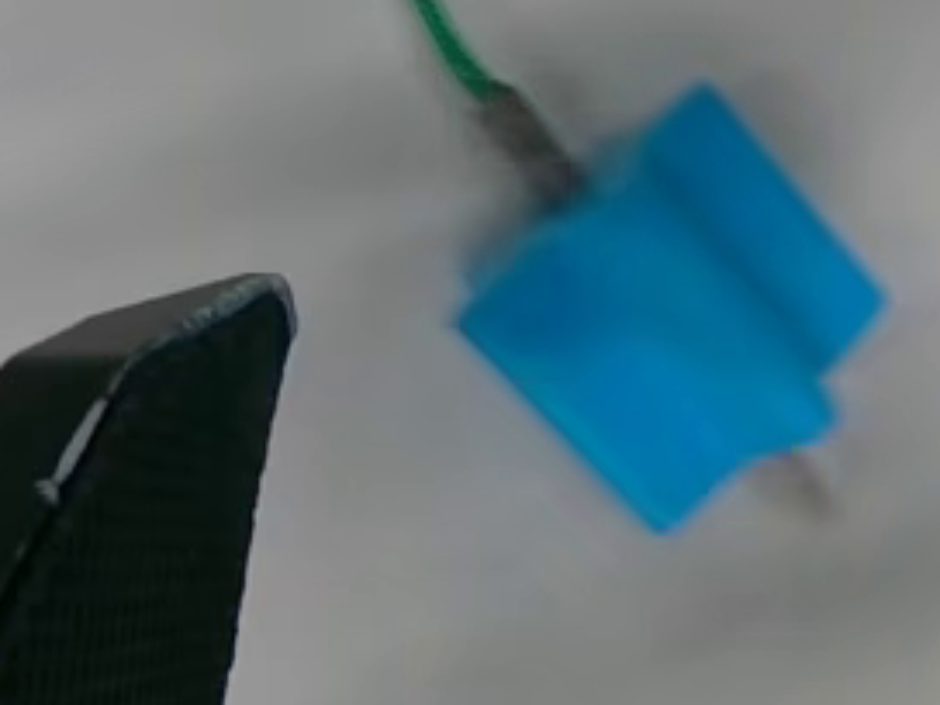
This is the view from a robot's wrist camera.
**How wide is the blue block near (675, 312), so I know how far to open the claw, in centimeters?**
about 3.6 centimeters

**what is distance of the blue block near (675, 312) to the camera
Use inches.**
about 5.2 inches

